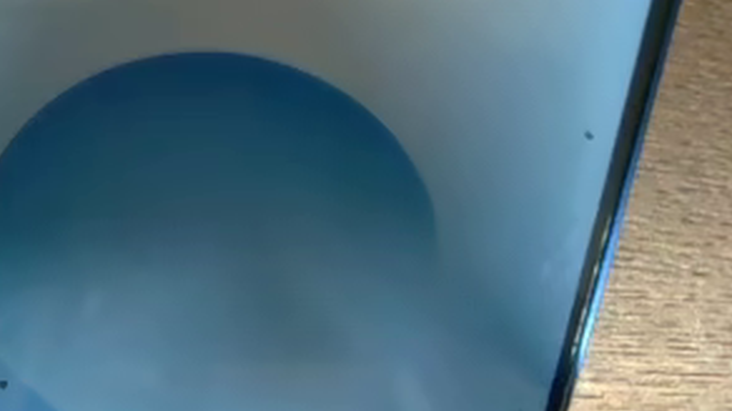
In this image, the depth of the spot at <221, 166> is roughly 7.1 cm.
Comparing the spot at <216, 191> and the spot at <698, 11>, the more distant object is the spot at <698, 11>.
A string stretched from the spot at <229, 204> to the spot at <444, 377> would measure 2.8 cm.
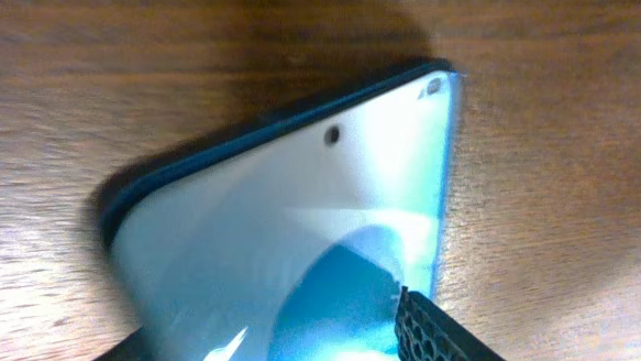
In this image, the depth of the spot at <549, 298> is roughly 14.4 cm.
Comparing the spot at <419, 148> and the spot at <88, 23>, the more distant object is the spot at <419, 148>.
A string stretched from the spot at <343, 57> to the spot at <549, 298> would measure 13.2 cm.
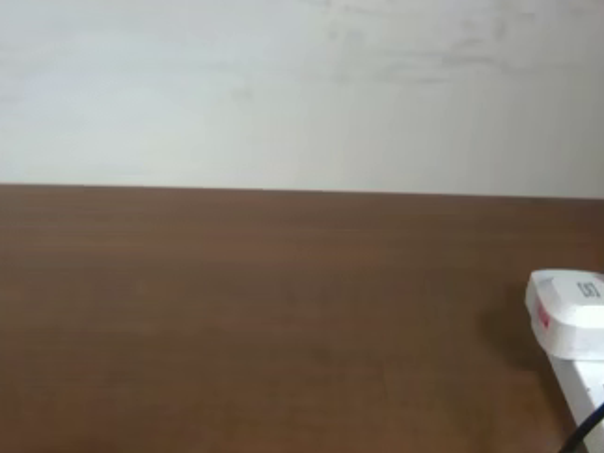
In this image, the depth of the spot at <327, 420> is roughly 34.0 cm.
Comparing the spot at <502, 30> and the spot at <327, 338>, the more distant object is the spot at <502, 30>.
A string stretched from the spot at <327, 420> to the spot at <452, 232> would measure 26.8 cm.
